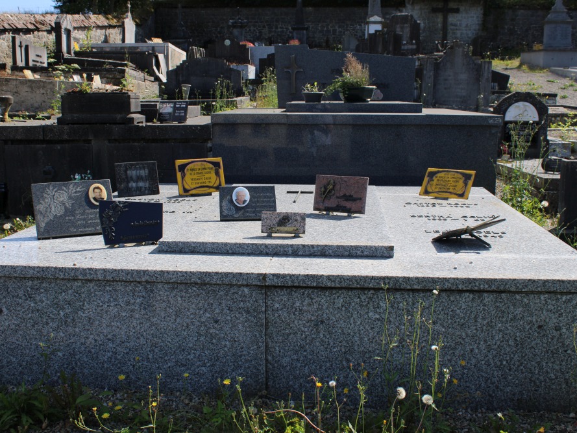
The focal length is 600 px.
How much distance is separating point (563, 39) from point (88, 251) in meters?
29.6

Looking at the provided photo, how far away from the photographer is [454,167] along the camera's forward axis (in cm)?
627

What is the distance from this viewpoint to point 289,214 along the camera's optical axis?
3.62 metres

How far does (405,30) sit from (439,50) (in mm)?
6603

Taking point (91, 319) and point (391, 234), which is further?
point (391, 234)

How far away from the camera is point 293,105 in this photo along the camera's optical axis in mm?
7032

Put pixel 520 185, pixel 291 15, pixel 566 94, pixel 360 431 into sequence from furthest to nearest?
pixel 291 15
pixel 566 94
pixel 520 185
pixel 360 431

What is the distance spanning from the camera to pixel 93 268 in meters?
3.14

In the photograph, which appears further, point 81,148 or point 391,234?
point 81,148

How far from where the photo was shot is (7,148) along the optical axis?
696cm

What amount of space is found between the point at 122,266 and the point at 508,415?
6.86 ft

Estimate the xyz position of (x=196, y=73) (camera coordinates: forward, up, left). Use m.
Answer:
(12.33, 2.93, 1.88)

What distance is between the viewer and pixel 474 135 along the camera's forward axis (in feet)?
20.4

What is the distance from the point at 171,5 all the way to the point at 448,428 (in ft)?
115

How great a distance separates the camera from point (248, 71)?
18817 mm

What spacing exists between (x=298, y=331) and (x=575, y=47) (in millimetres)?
30234

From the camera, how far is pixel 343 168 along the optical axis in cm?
626

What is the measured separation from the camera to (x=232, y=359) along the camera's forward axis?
10.4 feet

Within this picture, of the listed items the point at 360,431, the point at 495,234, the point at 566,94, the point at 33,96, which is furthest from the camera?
the point at 566,94

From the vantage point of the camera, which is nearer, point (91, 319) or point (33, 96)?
point (91, 319)

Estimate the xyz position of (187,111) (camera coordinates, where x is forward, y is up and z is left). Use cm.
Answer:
(745, 130, 125)

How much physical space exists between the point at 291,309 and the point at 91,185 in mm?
1733

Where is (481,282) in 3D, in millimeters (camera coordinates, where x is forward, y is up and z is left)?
(2940, -319, -941)
